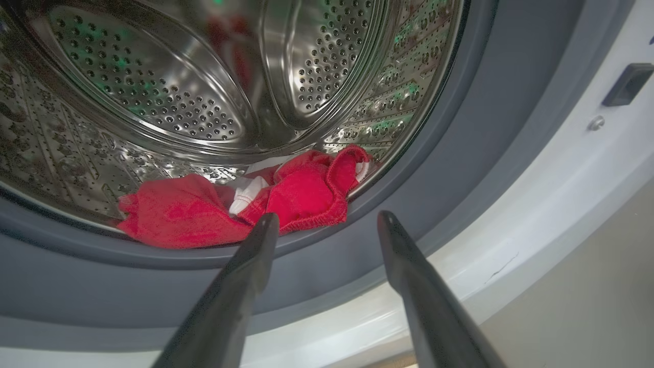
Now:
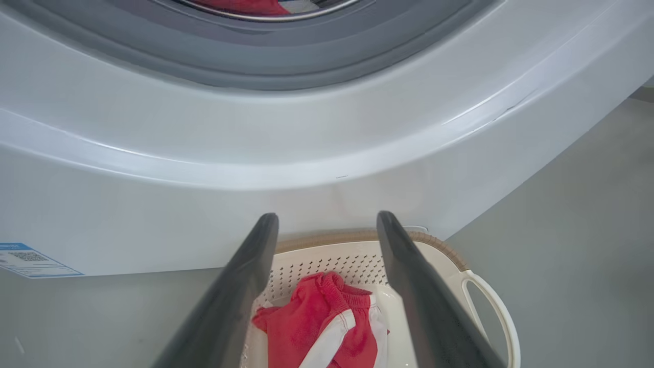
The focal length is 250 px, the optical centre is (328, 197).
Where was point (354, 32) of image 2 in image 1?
[365, 275]
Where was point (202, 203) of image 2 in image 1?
out of view
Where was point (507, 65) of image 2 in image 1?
[499, 244]
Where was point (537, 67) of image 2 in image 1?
[526, 243]
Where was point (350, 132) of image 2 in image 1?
[374, 313]
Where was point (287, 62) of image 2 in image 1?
[313, 304]
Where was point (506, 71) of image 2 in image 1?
[499, 248]
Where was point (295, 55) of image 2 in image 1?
[319, 300]
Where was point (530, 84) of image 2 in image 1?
[524, 254]
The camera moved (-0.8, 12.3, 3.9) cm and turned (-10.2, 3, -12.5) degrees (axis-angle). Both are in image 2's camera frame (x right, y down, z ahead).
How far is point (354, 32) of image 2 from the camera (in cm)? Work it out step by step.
Same point in image 1: (365, 275)
Lens distortion: small
Without the rotation = (365, 275) rotated by (10.2, -3, 12.5) degrees = (338, 233)
Parallax in y = 233 - 32 = 201 px
Pixels from centre = 233 - 197 = 36 px
Depth = (focal length × move down - pixels from centre × move ahead) / parallax = (250 × 12.3 - 36 × 3.9) / 201 = (3075 - 140.4) / 201 = 2934.6 / 201 = 14.6 cm
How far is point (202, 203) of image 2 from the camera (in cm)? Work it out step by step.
Same point in image 1: out of view, so can't triangulate
Depth by eye ≈ 23.0 cm
